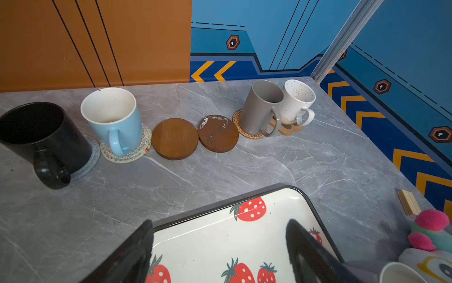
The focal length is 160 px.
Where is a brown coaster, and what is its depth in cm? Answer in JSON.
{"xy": [175, 134], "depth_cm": 38.5}
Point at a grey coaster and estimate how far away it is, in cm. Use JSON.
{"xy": [88, 166], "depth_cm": 31.1}
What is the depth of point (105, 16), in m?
0.353
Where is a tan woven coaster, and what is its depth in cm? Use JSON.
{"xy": [236, 116], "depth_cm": 46.8}
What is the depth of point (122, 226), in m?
0.273
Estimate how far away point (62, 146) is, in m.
0.257
